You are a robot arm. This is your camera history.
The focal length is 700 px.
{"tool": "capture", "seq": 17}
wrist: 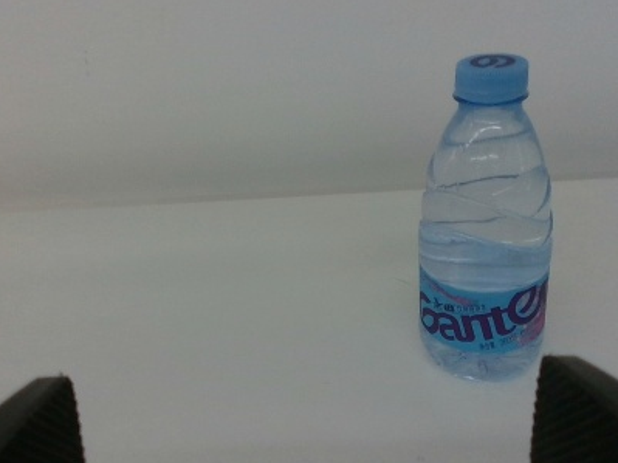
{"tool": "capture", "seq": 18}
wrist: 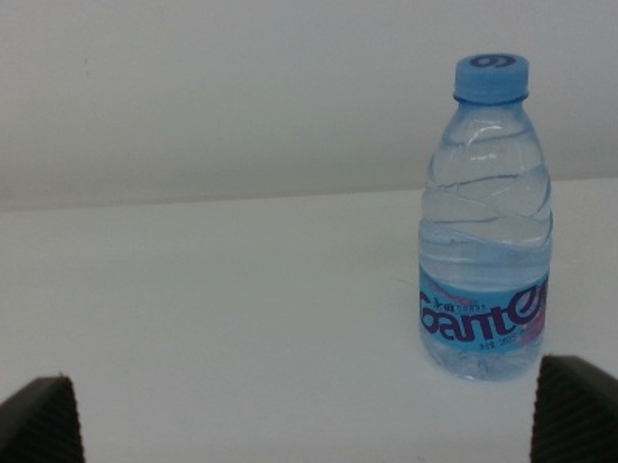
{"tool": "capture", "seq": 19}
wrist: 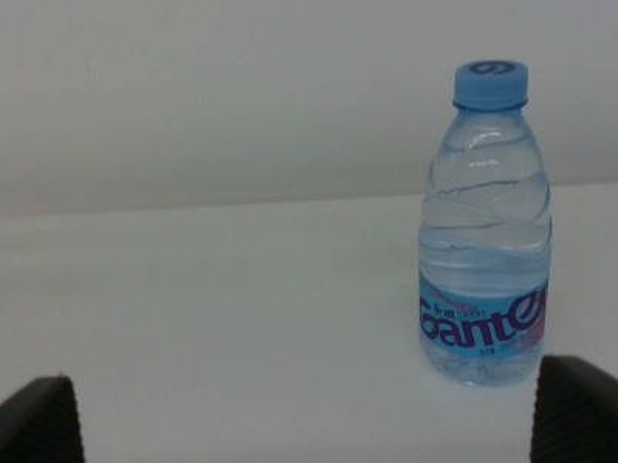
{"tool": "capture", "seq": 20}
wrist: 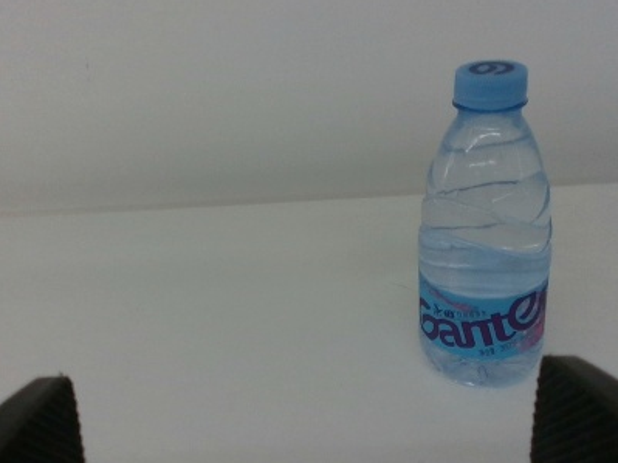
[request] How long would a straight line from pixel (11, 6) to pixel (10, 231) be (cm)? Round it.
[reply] 19 cm
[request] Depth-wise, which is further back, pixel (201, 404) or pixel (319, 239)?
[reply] Pixel (319, 239)
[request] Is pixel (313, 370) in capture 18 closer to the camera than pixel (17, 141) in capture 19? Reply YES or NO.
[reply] YES
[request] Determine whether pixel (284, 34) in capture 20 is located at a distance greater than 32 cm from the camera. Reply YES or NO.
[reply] YES
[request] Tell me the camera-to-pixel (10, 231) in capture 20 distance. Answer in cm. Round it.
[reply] 59 cm
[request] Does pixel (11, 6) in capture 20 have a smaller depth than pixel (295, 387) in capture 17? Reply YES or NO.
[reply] NO
